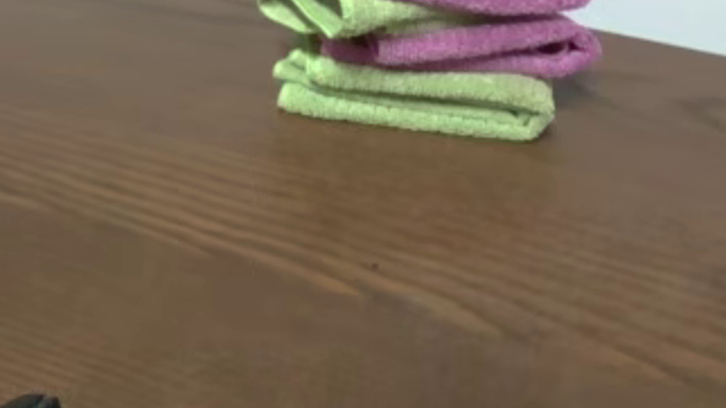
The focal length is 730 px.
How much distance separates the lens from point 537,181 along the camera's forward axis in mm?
402

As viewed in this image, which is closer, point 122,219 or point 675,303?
point 675,303

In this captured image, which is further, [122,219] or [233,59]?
[233,59]

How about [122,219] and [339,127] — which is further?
[339,127]

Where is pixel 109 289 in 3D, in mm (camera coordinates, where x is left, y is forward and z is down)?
(108, 320, 36)

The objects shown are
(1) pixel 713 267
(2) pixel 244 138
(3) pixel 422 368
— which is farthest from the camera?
(2) pixel 244 138

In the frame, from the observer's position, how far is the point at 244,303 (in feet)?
1.043

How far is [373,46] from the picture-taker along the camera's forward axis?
394mm

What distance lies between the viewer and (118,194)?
1.221 ft

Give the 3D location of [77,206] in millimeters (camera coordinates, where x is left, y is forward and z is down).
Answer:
(138, 362, 1)

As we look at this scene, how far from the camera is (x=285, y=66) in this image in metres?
0.430

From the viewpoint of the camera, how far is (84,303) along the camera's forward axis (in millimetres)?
313

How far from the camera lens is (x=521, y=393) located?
28.8 cm

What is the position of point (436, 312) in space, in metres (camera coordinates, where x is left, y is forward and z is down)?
(-0.032, 0.320, 0.047)

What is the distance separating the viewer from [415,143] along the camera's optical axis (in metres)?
0.423

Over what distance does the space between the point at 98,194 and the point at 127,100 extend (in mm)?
93

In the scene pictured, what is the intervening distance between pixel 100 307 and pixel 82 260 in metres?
0.032

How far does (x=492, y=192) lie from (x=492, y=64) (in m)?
0.076

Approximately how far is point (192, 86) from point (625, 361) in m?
0.301

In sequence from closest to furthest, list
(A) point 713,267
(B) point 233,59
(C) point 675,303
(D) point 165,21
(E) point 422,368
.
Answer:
(E) point 422,368, (C) point 675,303, (A) point 713,267, (B) point 233,59, (D) point 165,21

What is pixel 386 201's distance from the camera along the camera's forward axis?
1.243 feet

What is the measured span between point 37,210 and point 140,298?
0.082 meters

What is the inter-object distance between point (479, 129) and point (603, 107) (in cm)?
10.2
